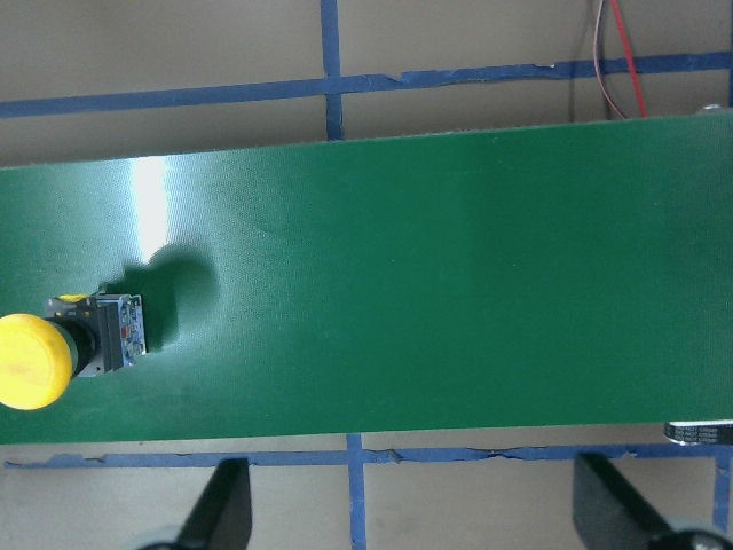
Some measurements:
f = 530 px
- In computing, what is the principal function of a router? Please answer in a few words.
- Forwarding data between networks.
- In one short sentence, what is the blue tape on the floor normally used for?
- Such tape is normally used for masking surfaces or marking out areas.
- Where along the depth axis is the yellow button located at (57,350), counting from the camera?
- 22.5 centimetres.
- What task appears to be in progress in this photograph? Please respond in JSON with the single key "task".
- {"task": "handling an object on a conveyor belt with a gripper"}
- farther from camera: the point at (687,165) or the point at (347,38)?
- The point at (347,38).
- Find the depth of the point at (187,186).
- 26.7 centimetres.
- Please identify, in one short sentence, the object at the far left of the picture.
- It appears to be a push-button switch with a round yellow cap.
